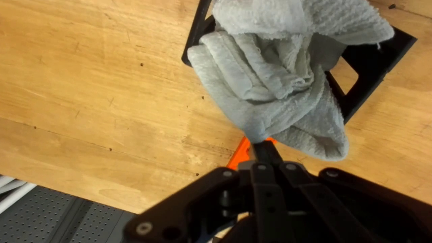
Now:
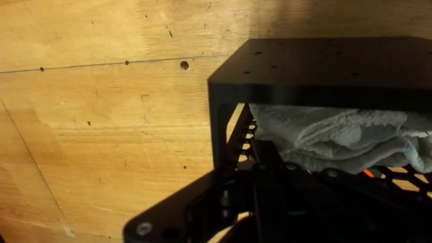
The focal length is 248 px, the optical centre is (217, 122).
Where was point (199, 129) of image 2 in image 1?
[167, 27]
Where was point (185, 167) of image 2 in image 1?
[141, 65]
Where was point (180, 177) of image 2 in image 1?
[133, 74]
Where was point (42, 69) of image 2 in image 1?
out of view
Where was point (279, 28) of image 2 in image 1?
out of view
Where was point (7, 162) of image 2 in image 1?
out of view
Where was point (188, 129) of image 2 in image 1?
[156, 24]
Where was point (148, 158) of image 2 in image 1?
[104, 46]
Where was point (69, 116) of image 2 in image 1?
out of view
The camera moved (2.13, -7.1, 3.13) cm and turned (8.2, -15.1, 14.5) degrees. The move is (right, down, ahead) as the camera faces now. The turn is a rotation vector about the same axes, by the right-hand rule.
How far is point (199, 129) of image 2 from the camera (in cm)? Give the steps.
Same point in image 1: (167, 27)
Lens distortion: small
With the camera's turn undone = (167, 27) rotated by (-8.2, 15.1, -14.5) degrees = (217, 74)
Shift in y = 74 - 129 = -55 px
Pixels from centre = 74 - 122 = -48 px
Depth = (focal length × move down - pixels from centre × move ahead) / shift = (248 × (-7.1) - (-48) × 3.13) / (-55) = (-1760.8 - (-150.24)) / (-55) = -1610.56 / (-55) = 29.3 cm
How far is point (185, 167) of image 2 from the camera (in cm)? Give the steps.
Same point in image 1: (141, 65)
Lens distortion: small
With the camera's turn undone = (141, 65) rotated by (-8.2, 15.1, -14.5) degrees = (202, 114)
Shift in y = 114 - 167 = -53 px
Pixels from centre = 114 - 122 = -8 px
Depth = (focal length × move down - pixels from centre × move ahead) / shift = (248 × (-7.1) - (-8) × 3.13) / (-53) = (-1760.8 - (-25.04)) / (-53) = -1735.76 / (-53) = 32.8 cm
